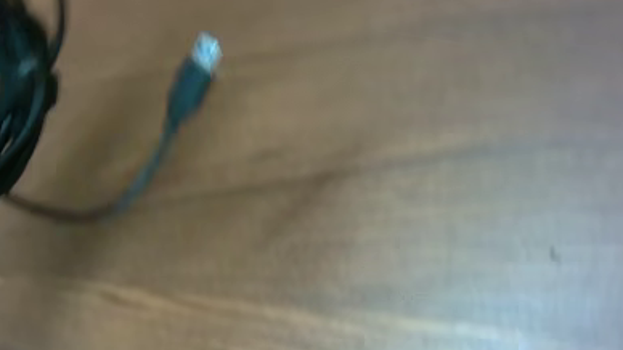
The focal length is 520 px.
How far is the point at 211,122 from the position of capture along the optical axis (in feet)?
1.487

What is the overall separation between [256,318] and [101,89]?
30.7 cm

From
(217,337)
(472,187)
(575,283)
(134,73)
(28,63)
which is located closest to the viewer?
(28,63)

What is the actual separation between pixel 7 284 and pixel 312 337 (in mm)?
339

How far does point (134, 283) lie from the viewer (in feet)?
1.404

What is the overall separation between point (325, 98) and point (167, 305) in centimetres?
20.7

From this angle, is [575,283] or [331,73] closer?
[575,283]

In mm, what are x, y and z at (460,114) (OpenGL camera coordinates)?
(98, 40, -366)

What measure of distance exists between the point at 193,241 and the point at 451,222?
0.663ft

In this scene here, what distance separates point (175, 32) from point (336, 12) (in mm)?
169

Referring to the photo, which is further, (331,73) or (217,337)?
(331,73)

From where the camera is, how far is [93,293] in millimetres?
443

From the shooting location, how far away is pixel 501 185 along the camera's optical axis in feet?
1.114

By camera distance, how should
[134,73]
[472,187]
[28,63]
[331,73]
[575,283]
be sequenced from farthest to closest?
[134,73]
[331,73]
[472,187]
[575,283]
[28,63]

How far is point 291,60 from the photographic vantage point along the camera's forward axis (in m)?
0.441

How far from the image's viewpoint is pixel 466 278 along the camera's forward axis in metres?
0.328

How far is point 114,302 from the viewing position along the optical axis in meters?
0.430

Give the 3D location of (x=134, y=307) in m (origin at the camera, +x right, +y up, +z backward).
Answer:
(-0.150, -0.112, -0.420)

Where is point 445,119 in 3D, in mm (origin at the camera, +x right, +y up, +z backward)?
(90, 37, -369)

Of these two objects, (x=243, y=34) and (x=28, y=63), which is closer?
(x=28, y=63)

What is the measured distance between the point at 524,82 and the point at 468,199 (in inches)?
3.34

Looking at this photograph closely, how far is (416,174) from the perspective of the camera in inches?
14.33

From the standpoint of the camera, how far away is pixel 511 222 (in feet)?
1.082
